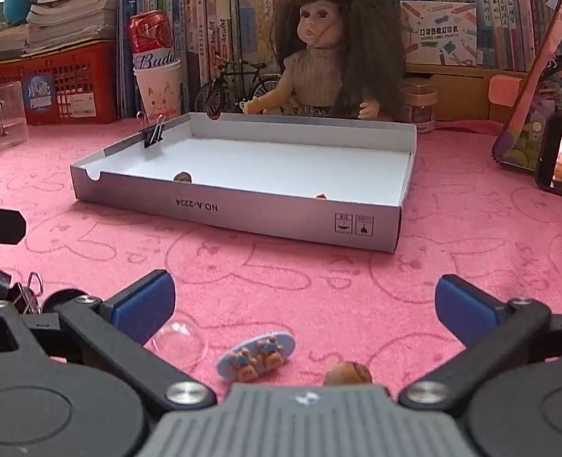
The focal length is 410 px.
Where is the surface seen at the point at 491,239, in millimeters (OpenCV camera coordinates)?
(158, 12, 283)

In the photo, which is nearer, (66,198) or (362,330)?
(362,330)

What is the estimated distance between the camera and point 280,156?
46.0 cm

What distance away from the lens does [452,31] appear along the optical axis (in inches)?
20.44

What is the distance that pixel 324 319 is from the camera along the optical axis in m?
0.225

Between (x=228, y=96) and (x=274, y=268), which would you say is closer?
(x=274, y=268)

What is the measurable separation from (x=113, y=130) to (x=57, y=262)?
0.422 m

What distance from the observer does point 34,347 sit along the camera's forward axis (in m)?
0.067

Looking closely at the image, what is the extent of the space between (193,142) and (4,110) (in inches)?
13.80

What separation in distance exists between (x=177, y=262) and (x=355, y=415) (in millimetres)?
238

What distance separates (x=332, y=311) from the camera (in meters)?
0.231

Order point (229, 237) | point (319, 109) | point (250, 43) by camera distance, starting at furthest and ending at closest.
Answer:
1. point (250, 43)
2. point (319, 109)
3. point (229, 237)

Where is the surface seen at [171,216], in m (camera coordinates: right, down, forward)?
(-0.090, -0.009, 0.331)

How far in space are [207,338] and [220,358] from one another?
0.030 metres

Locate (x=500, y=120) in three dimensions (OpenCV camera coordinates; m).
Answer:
(0.327, -0.155, 0.538)

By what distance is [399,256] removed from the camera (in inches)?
10.83

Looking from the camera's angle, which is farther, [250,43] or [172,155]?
[250,43]

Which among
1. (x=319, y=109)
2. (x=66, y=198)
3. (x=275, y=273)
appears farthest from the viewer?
(x=319, y=109)

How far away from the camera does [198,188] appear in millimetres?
308

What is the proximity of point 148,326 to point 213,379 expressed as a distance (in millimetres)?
89

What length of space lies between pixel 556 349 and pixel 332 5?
498 mm

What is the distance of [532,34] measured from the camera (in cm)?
50.0

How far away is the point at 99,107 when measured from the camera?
0.674 meters
